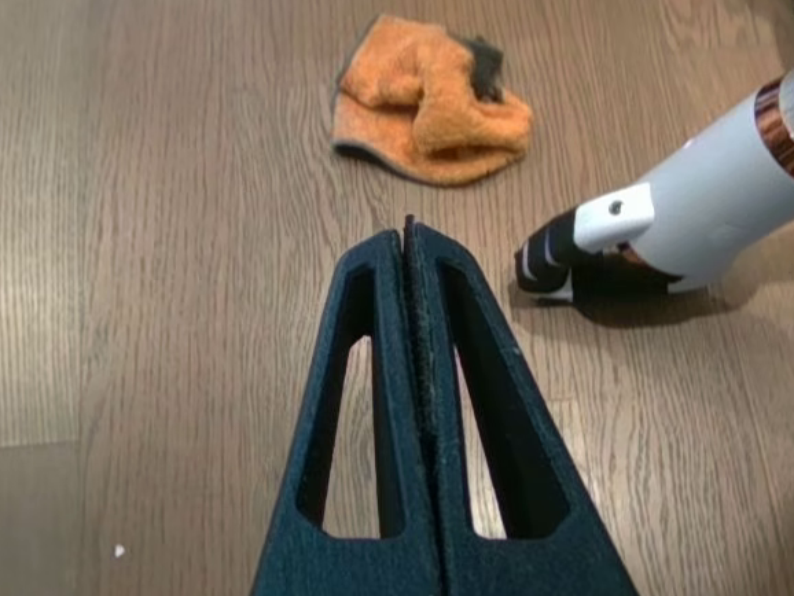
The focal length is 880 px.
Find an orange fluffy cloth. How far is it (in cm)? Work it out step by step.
Location: (430, 117)
Edges: (340, 77), (528, 132)
Size in pixels = √((528 - 340)² + (132 - 77)²) = 196 px
Actual size ≈ 16.7 cm
Distance from the camera = focal length · actual size / size in pixels = 880 · 16.7 / 196 = 75.0 cm
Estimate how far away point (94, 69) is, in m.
0.79
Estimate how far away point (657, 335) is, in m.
0.68
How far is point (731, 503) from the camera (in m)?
0.63
